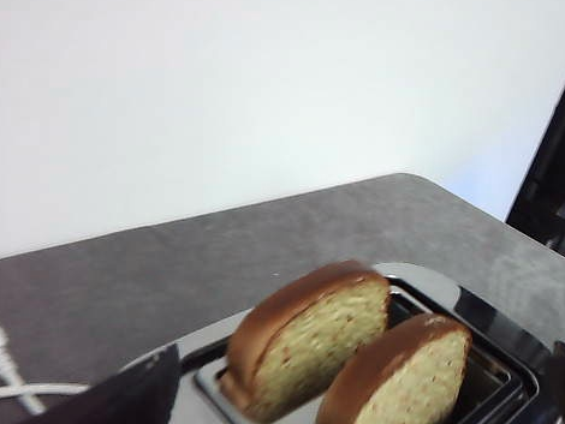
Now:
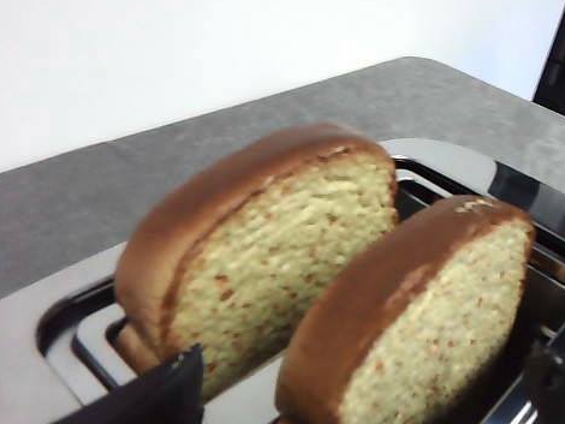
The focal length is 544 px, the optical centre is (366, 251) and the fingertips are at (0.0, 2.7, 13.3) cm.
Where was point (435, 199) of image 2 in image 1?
[414, 310]
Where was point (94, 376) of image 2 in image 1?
[209, 400]
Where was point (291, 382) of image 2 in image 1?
[328, 410]
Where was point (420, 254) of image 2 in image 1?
[401, 346]
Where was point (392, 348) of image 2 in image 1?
[382, 398]
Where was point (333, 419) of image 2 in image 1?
out of view
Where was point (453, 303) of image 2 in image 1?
[418, 377]
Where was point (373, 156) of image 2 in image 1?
[378, 282]
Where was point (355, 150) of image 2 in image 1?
[369, 279]
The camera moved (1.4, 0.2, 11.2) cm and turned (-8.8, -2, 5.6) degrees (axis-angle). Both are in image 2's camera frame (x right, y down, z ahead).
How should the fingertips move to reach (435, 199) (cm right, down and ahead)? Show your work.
In image 1: (414, 310)
Lens distortion: small, but the shift is too small to rely on once the turn is undone
Depth ≈ 23.7 cm
Right of the camera = (x - centre x) · depth / focal length = (435 - 366) · 23.7 / 544 = 3.0 cm
Down from the camera = (y - centre y) · depth / focal length = (199 - 251) · 23.7 / 544 = -2.3 cm
Offset = (right, down, depth) - fingertips = (3.0, -2.3, 23.7) - (0.0, 2.7, 13.3) = (3.0, -5.0, 10.4) cm
Between the fingers? no
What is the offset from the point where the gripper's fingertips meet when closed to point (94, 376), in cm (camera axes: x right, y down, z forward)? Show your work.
In image 1: (209, 400)
Lens distortion: small
Without the rotation = (209, 400) rotated by (8.8, 2, -5.6) degrees = (245, 325)
Parallax in x = 245 - 94 = 151 px
Pixels from centre = 245 - 366 = -121 px
Depth = (focal length · move right - pixels from centre · move ahead) / parallax = (544 · 1.4 - (-121) · 11.2) / 151 = (761.6 - (-1355.2)) / 151 = 2116.8 / 151 = 14.0 cm
Right of the camera = (x - centre x) · depth / focal length = (94 - 366) · 14.0 / 544 = -7.0 cm
Down from the camera = (y - centre y) · depth / focal length = (376 - 251) · 14.0 / 544 = 3.2 cm
Offset = (right, down, depth) - fingertips = (-7.0, 3.2, 14.0) - (0.0, 2.7, 13.3) = (-7.0, 0.5, 0.7) cm
Between the fingers? no
